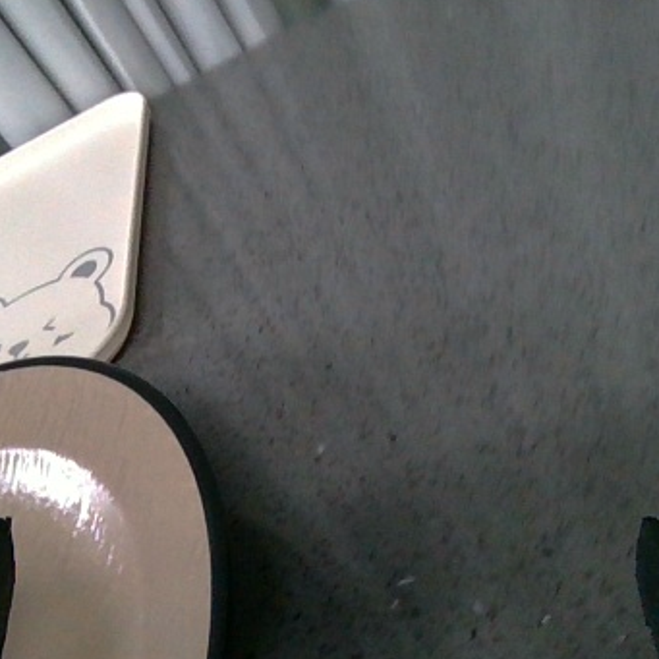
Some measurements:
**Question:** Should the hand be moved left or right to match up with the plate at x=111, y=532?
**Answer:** left

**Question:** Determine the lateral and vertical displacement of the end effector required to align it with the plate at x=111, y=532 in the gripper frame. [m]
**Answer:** left by 0.048 m, down by 0.090 m

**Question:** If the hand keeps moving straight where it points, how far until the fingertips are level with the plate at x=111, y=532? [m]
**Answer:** 0.101 m

